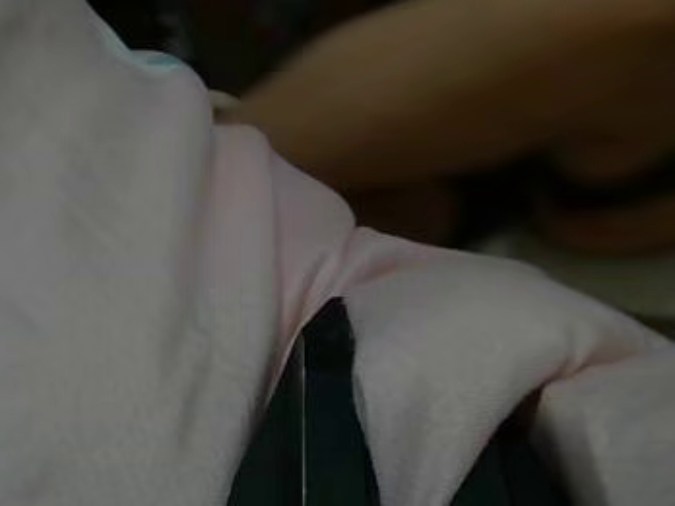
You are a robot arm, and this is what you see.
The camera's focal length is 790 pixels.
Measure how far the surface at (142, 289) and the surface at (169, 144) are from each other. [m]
It's about 0.037 metres.
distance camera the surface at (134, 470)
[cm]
I'd say 8.1 centimetres.
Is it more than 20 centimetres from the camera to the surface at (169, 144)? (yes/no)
No.
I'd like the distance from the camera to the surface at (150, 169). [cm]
Maybe 12.4 centimetres.
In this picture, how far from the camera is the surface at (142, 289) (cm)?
The surface at (142, 289) sits about 10.1 centimetres away.
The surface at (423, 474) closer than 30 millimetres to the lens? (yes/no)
No.
